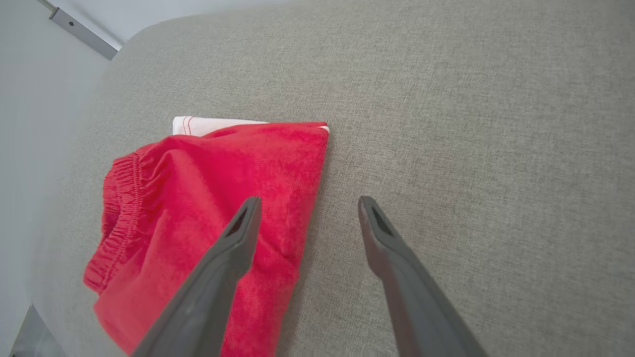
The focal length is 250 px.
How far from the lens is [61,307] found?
10.03 inches

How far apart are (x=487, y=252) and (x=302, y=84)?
170mm

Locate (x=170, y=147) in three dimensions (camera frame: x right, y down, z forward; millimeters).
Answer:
(-101, -22, 168)

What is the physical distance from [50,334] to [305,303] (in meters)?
0.337

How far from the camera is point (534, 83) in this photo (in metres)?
0.139

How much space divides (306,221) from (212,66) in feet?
0.692

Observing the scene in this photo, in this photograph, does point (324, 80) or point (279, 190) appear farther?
point (324, 80)

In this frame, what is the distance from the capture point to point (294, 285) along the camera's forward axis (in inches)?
5.90

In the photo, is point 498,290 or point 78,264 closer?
point 498,290

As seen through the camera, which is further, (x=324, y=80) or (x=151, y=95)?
(x=151, y=95)

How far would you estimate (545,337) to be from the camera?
0.336 feet

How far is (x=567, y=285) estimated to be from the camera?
0.105 metres

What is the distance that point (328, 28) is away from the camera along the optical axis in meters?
0.220

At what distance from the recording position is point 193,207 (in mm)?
153

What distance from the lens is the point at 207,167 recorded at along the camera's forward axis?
0.161m

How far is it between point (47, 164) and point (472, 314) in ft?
3.519

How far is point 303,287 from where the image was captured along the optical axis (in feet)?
0.485

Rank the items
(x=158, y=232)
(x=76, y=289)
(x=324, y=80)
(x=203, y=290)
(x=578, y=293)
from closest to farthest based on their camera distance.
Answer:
(x=203, y=290), (x=578, y=293), (x=158, y=232), (x=324, y=80), (x=76, y=289)

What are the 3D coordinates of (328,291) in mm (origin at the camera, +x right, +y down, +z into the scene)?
(7, 66, 142)

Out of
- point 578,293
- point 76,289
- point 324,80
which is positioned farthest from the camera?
point 76,289

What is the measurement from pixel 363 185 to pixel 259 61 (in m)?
0.166

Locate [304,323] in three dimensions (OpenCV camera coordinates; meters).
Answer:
(-0.007, 0.085, 0.142)

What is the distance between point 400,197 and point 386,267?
74 millimetres
